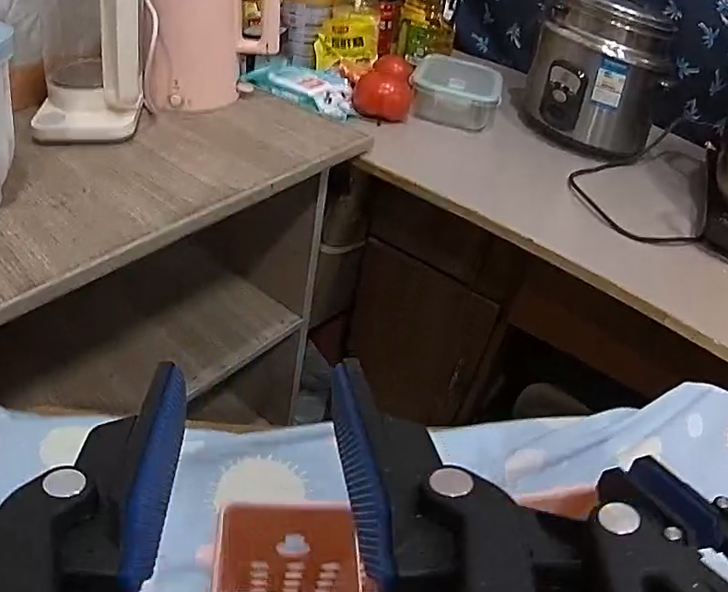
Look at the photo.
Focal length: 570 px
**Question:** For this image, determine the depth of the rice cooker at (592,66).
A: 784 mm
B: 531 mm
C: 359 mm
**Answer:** A

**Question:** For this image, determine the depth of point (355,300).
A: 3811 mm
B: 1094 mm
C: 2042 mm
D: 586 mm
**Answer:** B

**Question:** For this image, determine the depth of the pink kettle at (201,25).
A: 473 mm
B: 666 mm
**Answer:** B

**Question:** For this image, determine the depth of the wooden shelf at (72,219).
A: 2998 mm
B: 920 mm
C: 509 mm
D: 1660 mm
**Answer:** C

